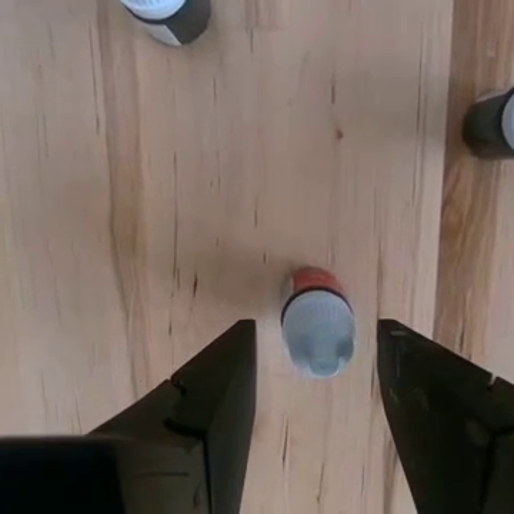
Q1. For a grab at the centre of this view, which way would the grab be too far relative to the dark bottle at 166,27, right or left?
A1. right

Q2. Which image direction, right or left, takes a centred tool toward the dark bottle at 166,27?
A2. left

